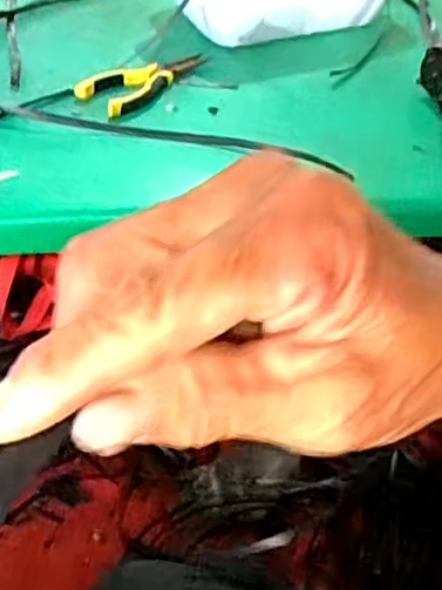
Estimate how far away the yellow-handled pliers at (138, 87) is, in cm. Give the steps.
Edges: (73, 94), (204, 61)
True size across the view ≈ 14.5 cm
Size in the image = √((204 − 73)² + (94 − 61)²) = 135 px
Focal length ≈ 720 px
Distance from the camera = focal length × true size ÷ size in the image = 720 × 14.5 ÷ 135 = 77.3 cm
